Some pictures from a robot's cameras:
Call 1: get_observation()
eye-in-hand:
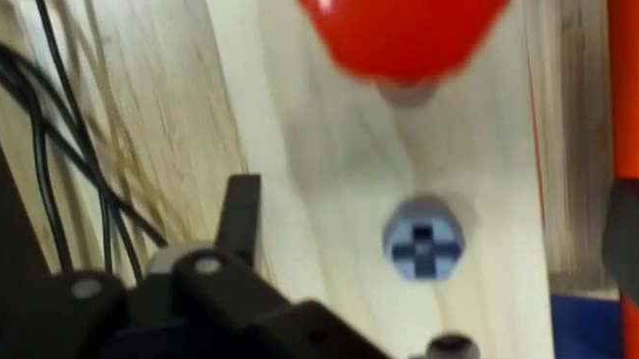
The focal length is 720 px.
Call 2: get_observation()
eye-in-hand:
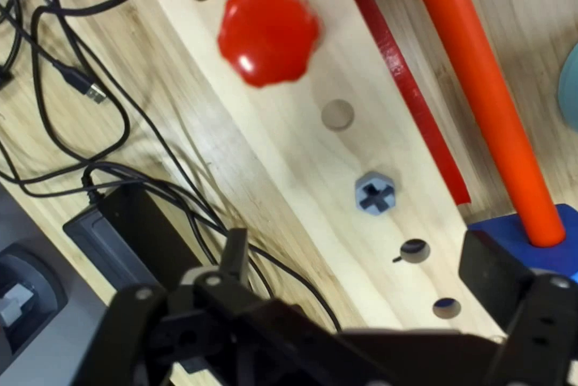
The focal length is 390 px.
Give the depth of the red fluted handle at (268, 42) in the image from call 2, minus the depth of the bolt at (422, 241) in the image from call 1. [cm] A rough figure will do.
-8 centimeters.
